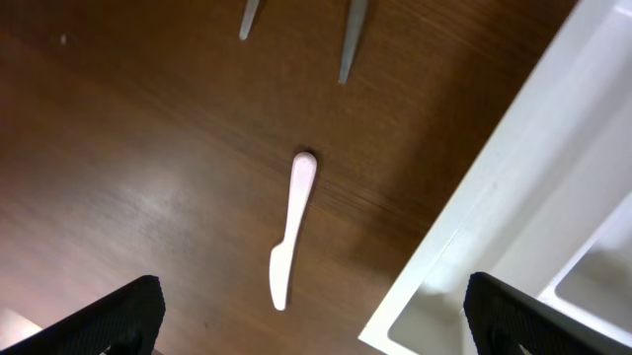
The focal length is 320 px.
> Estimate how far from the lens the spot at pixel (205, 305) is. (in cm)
36.9 centimeters
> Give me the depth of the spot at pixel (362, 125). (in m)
0.276 meters
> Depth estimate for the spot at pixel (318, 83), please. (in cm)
27.5 centimeters
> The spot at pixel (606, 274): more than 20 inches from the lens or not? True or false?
False
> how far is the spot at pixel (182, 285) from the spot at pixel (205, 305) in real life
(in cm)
3.6 centimeters
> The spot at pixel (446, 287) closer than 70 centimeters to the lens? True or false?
True
